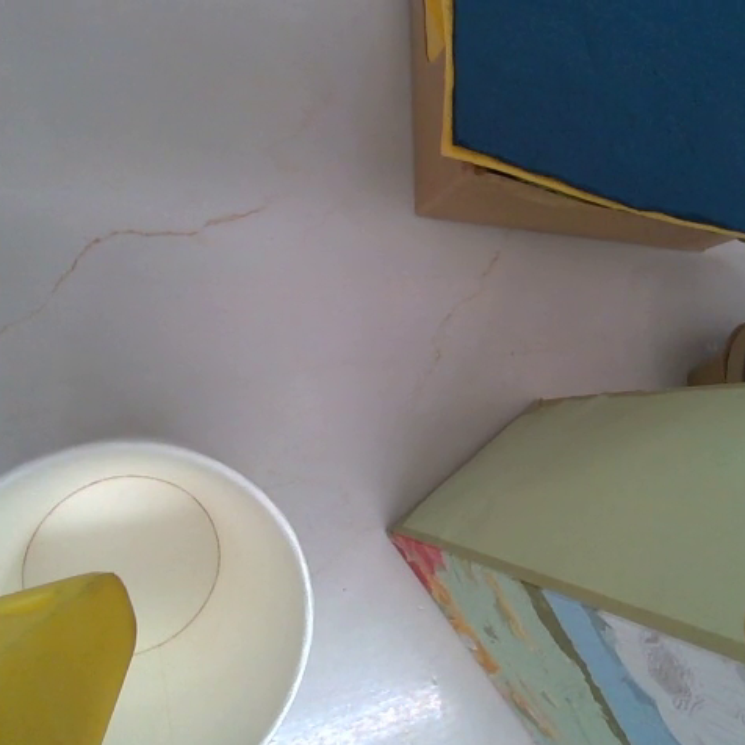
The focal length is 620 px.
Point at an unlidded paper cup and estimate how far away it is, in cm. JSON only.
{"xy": [202, 551], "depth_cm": 22.4}
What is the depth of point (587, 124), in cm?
28.0
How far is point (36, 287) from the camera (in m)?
0.24
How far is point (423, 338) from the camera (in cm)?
30.6
